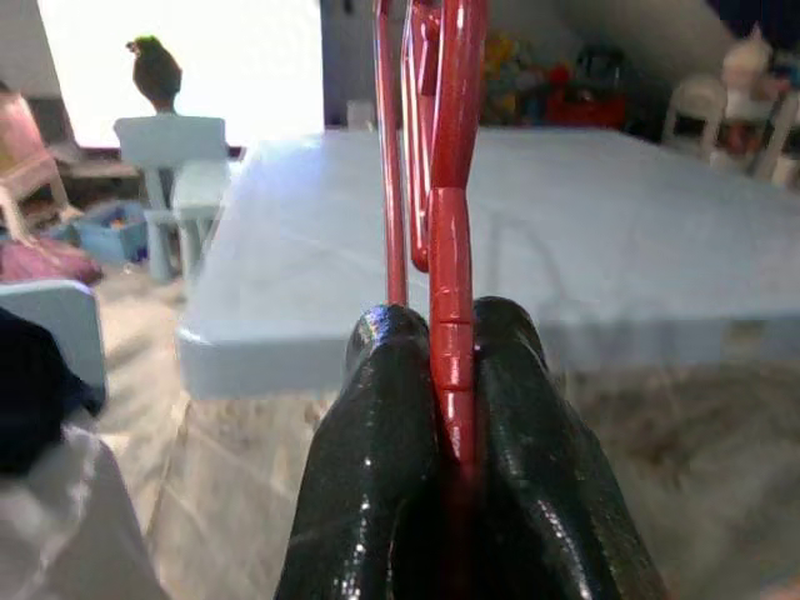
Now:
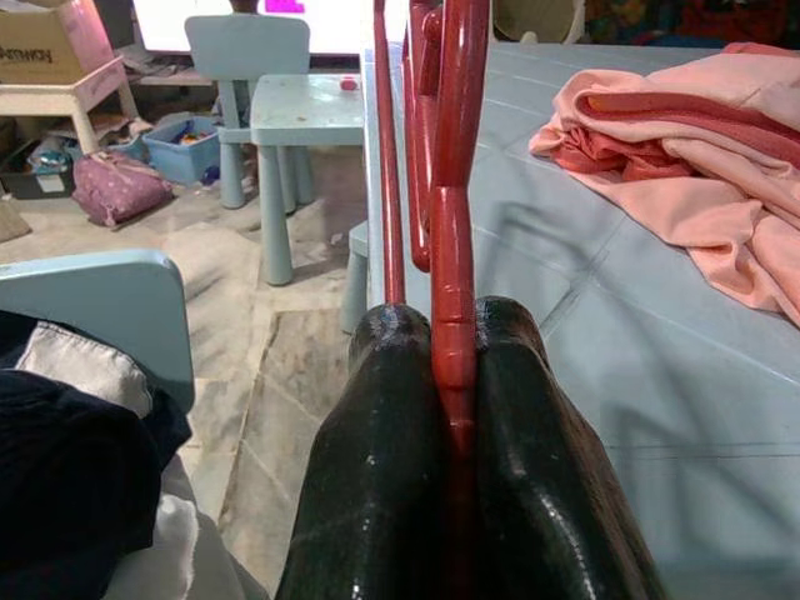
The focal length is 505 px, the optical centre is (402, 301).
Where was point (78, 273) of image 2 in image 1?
[12, 296]
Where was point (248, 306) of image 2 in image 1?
[173, 367]
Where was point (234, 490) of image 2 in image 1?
[155, 528]
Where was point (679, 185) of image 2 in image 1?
hidden
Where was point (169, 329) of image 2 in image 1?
[86, 340]
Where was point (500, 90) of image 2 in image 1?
[343, 159]
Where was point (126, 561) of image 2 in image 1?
[45, 451]
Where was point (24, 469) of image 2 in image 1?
out of view
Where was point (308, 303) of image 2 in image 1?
hidden
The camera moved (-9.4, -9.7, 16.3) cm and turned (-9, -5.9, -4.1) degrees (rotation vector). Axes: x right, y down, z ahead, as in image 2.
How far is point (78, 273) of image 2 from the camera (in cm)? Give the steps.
Same point in image 1: (12, 296)
Lens distortion: small
Corrected for the turn = (12, 296) rotated by (9, 5.9, 4.1) degrees = (87, 194)
Shift in y = 194 - 273 = -79 px
Pixels from centre = 194 - 301 = -107 px
Depth = (focal length * move down - pixels from centre * move ahead) / shift = (505 * (-9.7) - (-107) * 16.3) / (-79) = (-4898.5 - (-1744.1)) / (-79) = -3154.4 / (-79) = 39.9 cm
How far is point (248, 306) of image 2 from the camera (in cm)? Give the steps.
Same point in image 1: (173, 367)
Lens distortion: small
Corrected for the turn = (173, 367) rotated by (9, 5.9, 4.1) degrees = (233, 272)
Shift in y = 272 - 306 = -34 px
Pixels from centre = 272 - 301 = -29 px
Depth = (focal length * move down - pixels from centre * move ahead) / shift = (505 * (-9.7) - (-29) * 16.3) / (-34) = (-4898.5 - (-472.7)) / (-34) = -4425.8 / (-34) = 130.2 cm
